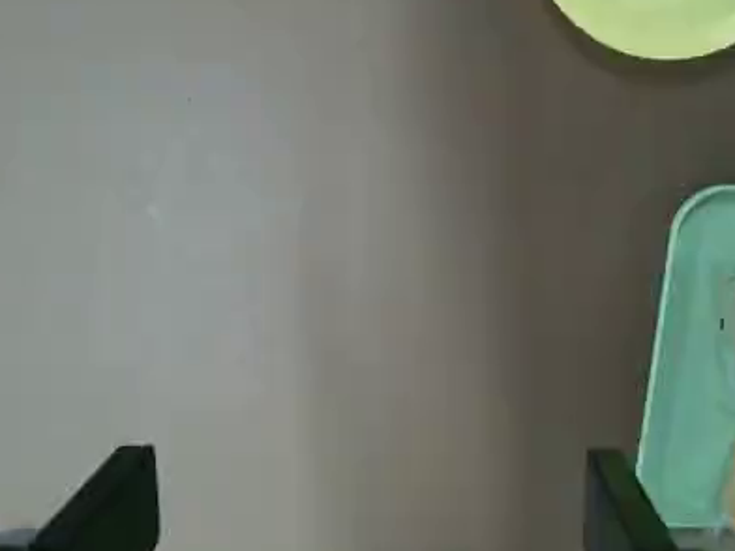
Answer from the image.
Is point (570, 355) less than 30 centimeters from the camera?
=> No.
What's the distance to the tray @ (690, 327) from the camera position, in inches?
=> Maybe 19.9 inches.
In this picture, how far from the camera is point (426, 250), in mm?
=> The depth is 487 millimeters.
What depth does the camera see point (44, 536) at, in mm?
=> Roughly 115 millimeters from the viewpoint.
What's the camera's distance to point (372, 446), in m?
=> That's 0.539 meters.
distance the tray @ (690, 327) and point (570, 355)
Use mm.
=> About 87 millimeters.
